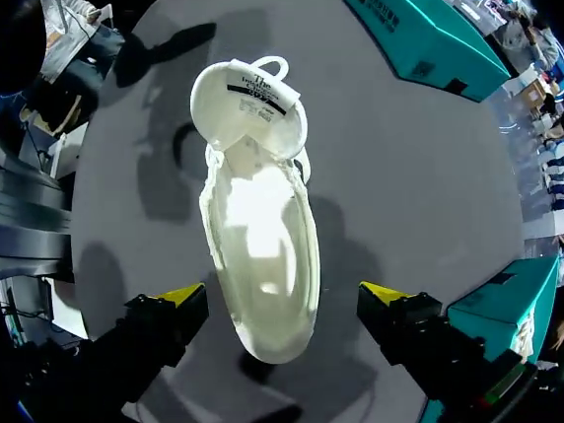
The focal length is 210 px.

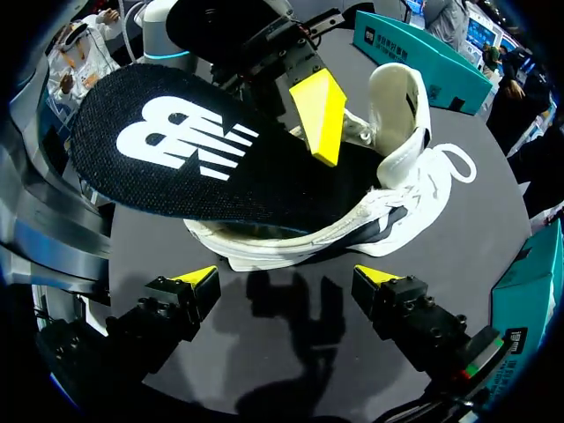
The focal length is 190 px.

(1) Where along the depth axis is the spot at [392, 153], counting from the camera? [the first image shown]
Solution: Approx. 25.6 centimeters.
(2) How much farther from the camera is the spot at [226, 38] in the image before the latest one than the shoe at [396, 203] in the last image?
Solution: 18.1 centimeters.
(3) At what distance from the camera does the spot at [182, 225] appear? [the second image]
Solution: Approx. 21.1 centimeters.
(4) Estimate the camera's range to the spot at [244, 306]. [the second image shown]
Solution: Approx. 17.1 centimeters.
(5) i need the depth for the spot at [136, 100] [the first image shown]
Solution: Approx. 26.4 centimeters.
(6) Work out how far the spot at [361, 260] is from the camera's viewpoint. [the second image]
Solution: Approx. 18.4 centimeters.
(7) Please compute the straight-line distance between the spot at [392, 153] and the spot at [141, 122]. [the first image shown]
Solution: Approx. 38.5 centimeters.
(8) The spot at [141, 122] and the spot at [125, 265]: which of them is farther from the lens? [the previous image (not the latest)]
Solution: The spot at [141, 122].
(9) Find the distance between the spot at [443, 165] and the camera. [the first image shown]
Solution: Approx. 25.7 centimeters.
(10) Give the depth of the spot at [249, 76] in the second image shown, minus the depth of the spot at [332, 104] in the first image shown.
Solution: -15.8 centimeters.
